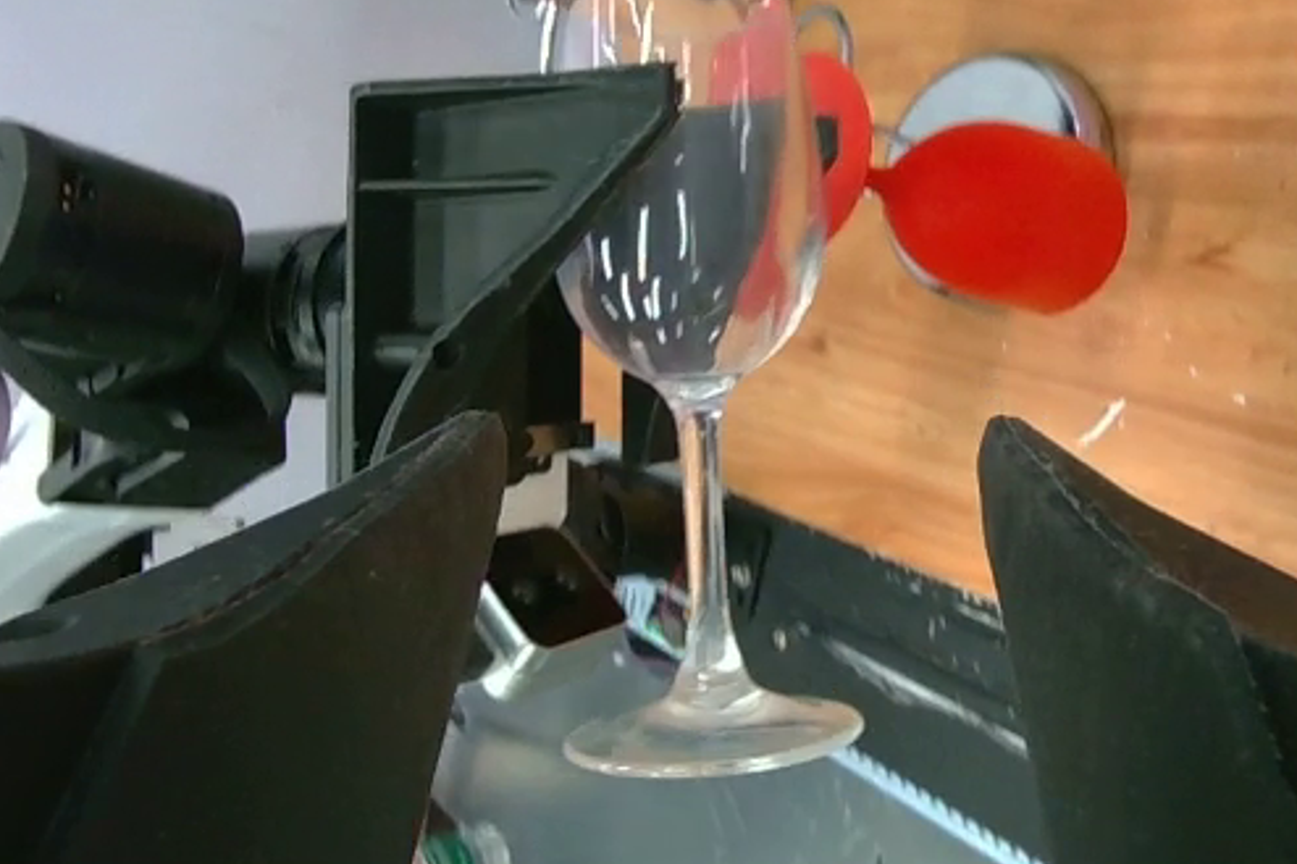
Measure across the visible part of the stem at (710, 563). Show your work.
Real size ~ 7.0 cm
Opposite edges: (707, 400), (713, 705)
Size in the image = sqrt((713 - 707)**2 + (705 - 400)**2) = 305 px
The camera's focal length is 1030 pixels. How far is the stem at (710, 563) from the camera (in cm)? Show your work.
Depth = focal length * real size / size in the image = 1030 * 7.0 / 305 = 23.6 cm
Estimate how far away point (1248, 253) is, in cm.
48.7
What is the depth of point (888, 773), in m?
0.595
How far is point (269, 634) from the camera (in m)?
0.080
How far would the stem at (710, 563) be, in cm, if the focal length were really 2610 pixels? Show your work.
Depth = focal length * real size / size in the image = 2610 * 7.0 / 305 = 59.9 cm
